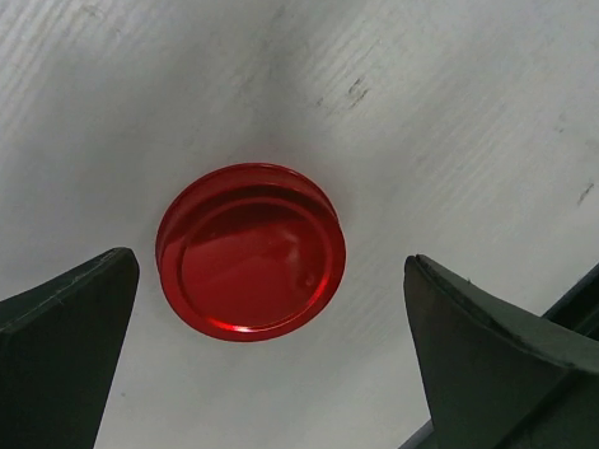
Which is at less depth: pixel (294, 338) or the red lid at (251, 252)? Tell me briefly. Going with the red lid at (251, 252).
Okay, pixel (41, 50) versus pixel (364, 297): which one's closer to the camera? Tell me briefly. Closer: pixel (41, 50)
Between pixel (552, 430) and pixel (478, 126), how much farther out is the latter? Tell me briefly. 106 mm farther.
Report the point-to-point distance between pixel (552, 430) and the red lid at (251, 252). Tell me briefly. They're about 106 mm apart.
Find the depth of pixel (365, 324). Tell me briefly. Its depth is about 203 mm.
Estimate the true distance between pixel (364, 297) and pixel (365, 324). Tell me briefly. Around 14 mm, point to point.
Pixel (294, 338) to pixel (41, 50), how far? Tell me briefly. I get 133 mm.
